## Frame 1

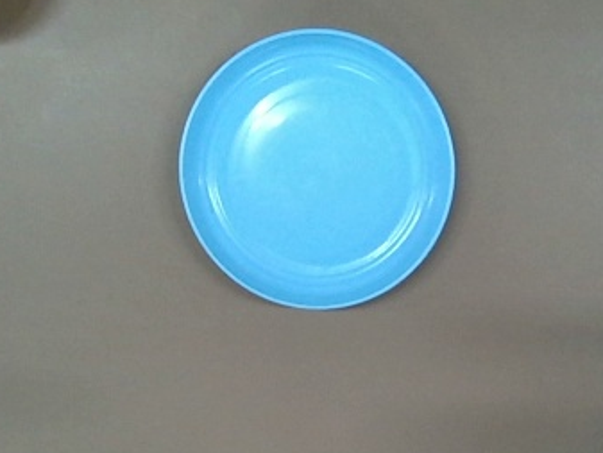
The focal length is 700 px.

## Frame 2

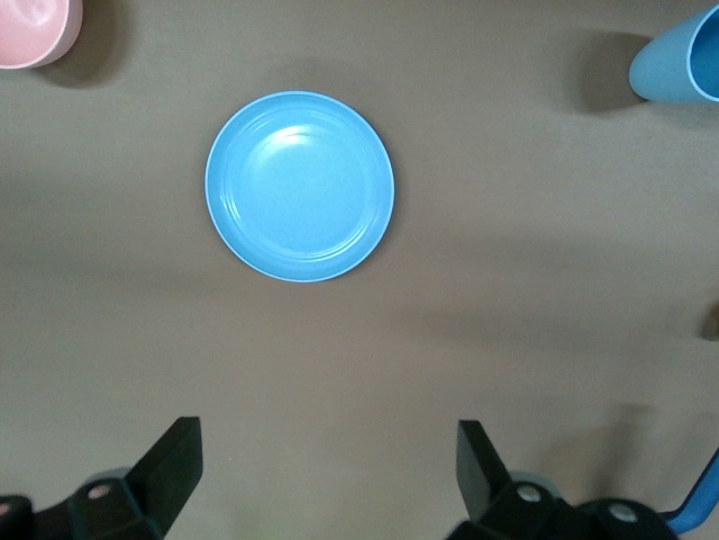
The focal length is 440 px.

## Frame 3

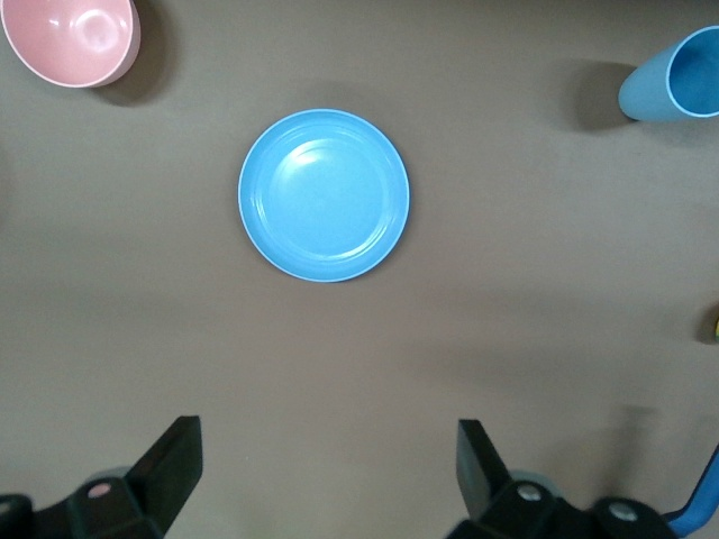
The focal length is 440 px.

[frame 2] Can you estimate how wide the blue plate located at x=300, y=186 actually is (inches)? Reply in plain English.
Probably around 7.9 inches.
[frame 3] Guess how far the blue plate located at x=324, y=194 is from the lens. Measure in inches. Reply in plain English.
About 20.3 inches.
